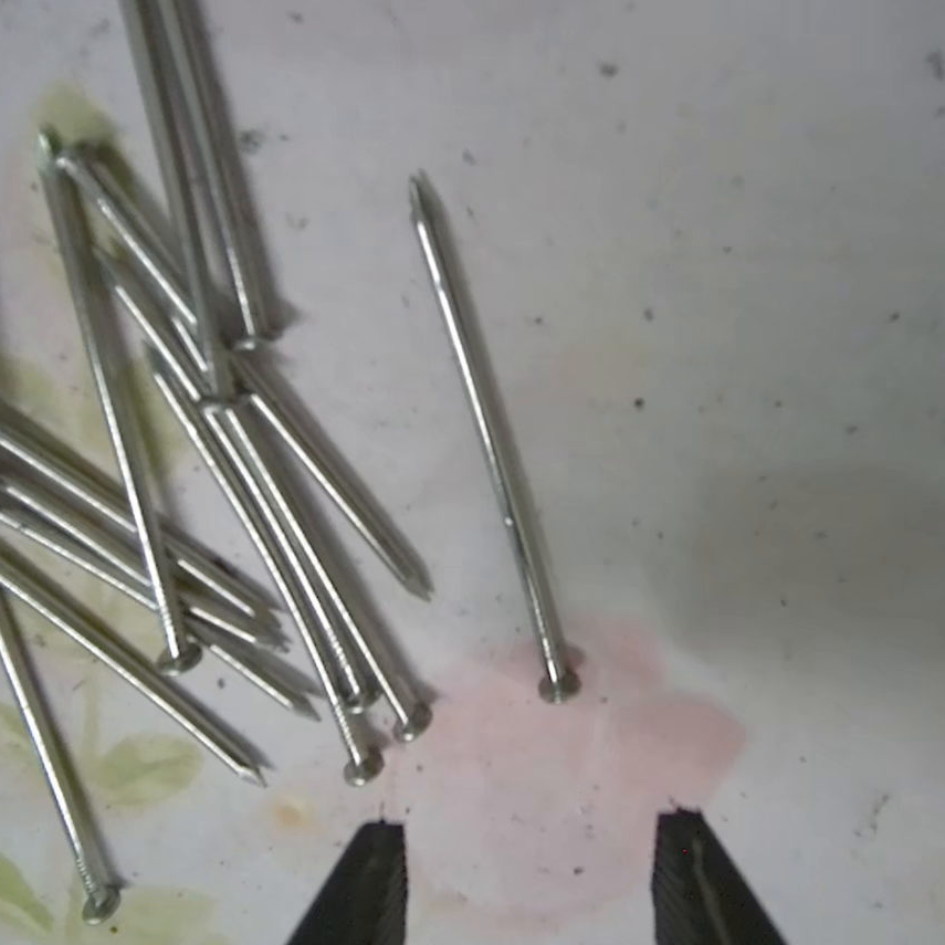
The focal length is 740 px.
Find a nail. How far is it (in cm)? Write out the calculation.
Position in the image: (426, 212)
Edge pixels: (419, 173), (563, 701)
Span in the image = √((563 - 419)² + (701 - 173)²) = 547 px
Actual span ≈ 7.7 cm
Distance from the camera = focal length · actual span / span in the image = 740 · 7.7 / 547 = 10.4 cm
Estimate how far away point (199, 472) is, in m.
0.113
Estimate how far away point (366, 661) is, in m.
0.120
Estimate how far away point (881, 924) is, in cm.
13.5
